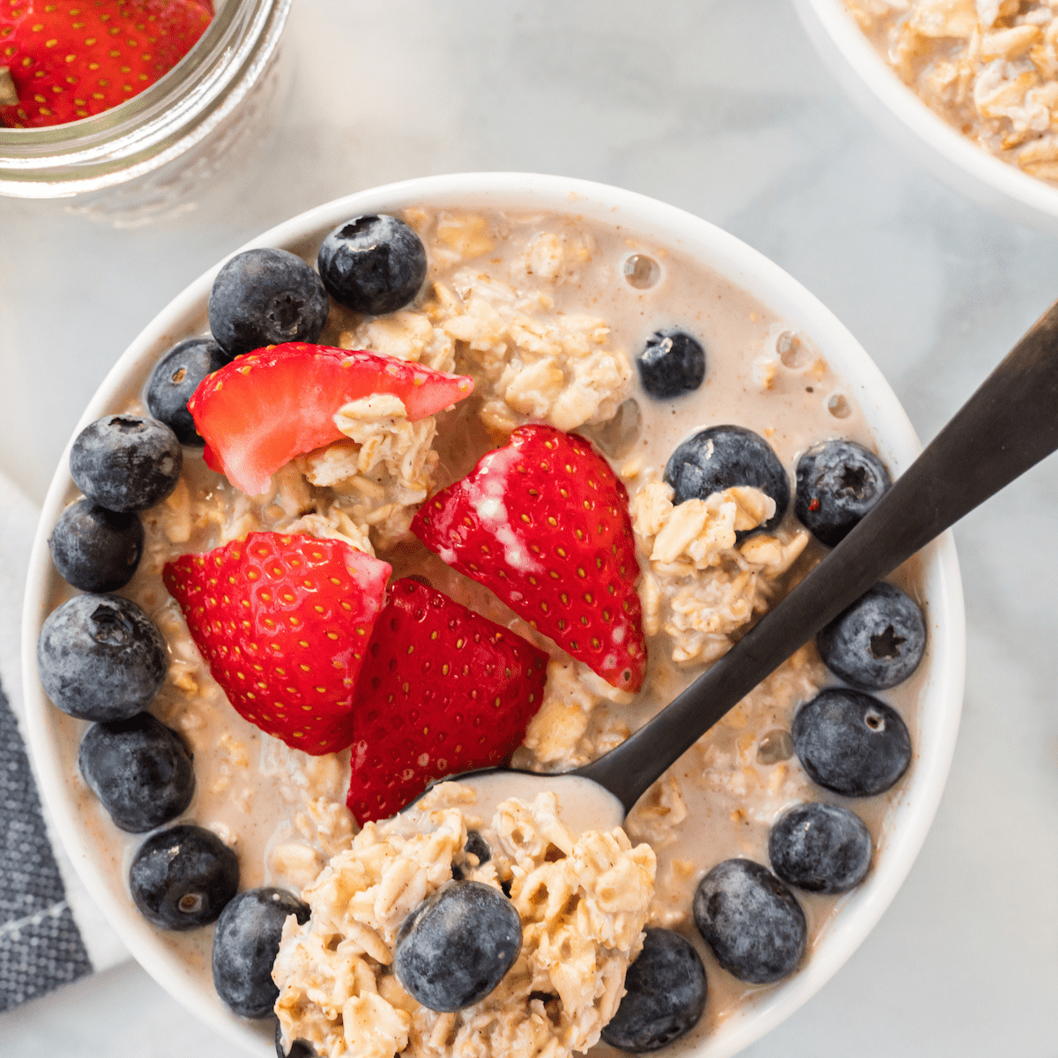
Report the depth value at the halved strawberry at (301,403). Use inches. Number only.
8.8

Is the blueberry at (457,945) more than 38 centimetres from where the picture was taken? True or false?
False.

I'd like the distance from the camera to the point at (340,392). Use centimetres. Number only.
22.3

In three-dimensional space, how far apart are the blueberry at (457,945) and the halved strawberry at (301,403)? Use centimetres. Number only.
7.2

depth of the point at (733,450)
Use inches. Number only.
9.1

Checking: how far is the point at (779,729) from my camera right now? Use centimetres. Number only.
24.0

